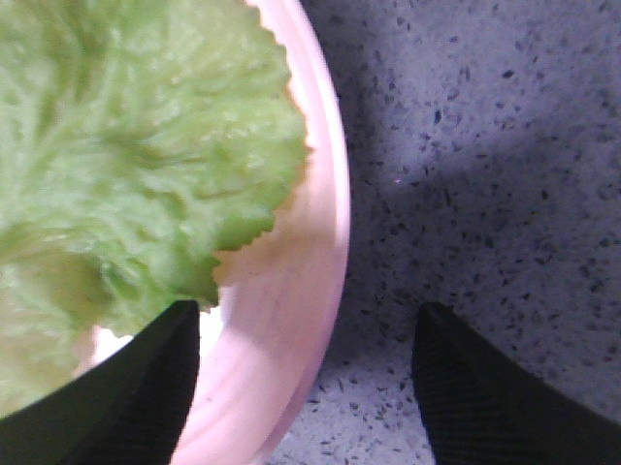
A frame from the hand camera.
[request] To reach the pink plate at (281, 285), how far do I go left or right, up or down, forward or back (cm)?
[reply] 0.8 centimetres left; 0.9 centimetres up; 1.1 centimetres forward
